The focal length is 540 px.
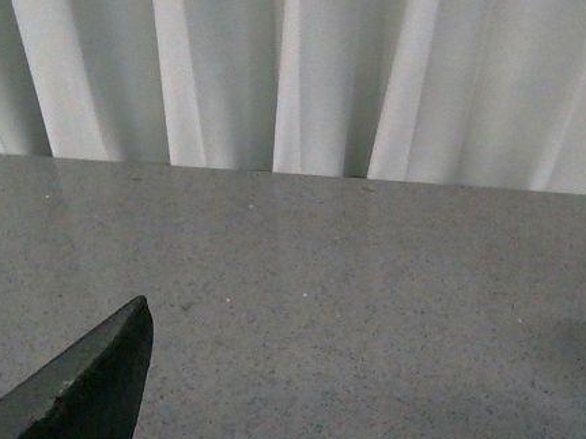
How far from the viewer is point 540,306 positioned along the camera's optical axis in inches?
19.00

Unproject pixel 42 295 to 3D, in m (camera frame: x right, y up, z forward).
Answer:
(-0.226, -0.069, 0.504)

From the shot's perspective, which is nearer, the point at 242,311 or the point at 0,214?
the point at 242,311

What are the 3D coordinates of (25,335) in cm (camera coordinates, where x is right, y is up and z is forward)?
(-22.1, -9.5, 46.2)

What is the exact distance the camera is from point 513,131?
2.057 feet

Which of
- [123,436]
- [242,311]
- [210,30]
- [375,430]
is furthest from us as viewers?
[210,30]

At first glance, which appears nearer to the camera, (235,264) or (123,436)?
(123,436)

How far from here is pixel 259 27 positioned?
0.614 meters

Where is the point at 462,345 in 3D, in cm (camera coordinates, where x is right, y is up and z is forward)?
(14.1, -10.5, 44.5)

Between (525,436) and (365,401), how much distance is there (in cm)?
11.4

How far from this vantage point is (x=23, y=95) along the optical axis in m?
0.710

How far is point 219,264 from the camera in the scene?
0.542 m

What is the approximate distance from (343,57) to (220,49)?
13.9cm

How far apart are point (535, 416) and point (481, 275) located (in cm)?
16.2

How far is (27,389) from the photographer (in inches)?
2.96

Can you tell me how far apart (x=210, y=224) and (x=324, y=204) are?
0.442ft

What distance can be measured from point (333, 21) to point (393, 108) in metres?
0.117

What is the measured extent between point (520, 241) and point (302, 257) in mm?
234

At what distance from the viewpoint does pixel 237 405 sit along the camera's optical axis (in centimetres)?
40.0

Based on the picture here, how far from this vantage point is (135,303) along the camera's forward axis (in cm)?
9.9

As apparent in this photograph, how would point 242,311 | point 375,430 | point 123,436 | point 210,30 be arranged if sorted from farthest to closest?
point 210,30 > point 242,311 > point 375,430 > point 123,436

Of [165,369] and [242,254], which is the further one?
[242,254]

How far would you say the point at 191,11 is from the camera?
572mm
